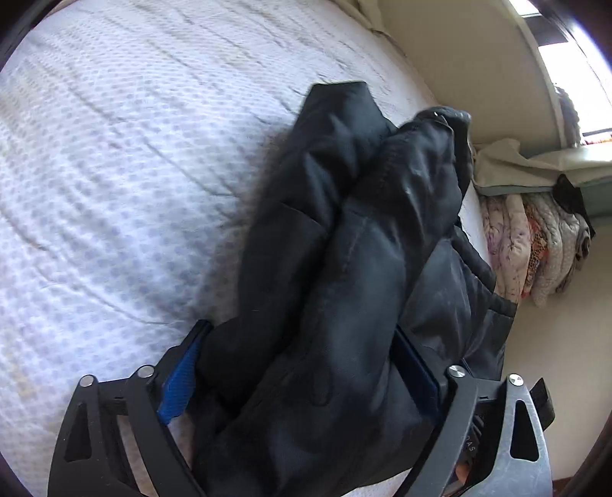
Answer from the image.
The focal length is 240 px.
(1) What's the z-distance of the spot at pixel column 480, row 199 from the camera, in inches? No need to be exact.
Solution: approx. 27 inches
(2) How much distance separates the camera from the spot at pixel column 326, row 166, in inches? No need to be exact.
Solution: approx. 4 inches
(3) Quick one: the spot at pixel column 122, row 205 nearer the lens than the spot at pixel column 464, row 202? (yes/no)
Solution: yes
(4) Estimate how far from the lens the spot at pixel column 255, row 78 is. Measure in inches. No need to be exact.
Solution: approx. 6 inches
